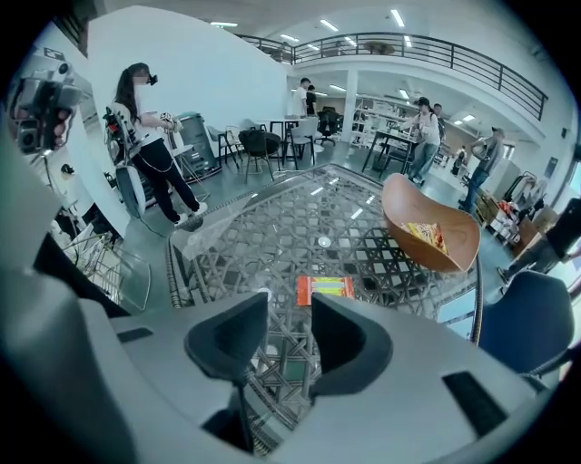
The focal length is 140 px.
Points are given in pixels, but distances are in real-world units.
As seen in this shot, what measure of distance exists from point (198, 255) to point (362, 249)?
0.330 meters

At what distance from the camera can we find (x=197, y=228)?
288 mm

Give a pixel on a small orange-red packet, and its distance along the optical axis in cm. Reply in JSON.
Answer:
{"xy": [324, 288], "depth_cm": 18.8}

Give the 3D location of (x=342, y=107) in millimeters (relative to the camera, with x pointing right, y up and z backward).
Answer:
(1744, 3879, -3355)

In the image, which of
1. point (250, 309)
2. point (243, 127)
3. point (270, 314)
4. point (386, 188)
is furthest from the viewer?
point (243, 127)

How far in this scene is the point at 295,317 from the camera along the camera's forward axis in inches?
6.94

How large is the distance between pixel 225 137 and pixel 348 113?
150.61 inches

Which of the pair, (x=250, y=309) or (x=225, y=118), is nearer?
(x=250, y=309)

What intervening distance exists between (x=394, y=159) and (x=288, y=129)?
5.730 feet

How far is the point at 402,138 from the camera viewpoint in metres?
1.407

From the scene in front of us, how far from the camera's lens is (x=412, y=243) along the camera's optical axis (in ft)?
0.507

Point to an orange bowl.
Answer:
[428,236]

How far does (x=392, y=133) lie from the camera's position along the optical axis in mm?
1595

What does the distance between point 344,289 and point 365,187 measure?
1.216 feet

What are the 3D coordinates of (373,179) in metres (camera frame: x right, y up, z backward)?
(0.307, 0.176, -0.431)

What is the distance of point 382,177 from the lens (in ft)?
6.695

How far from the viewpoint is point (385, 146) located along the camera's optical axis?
2.382 metres

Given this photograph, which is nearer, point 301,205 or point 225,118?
point 301,205

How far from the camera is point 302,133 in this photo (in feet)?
6.012
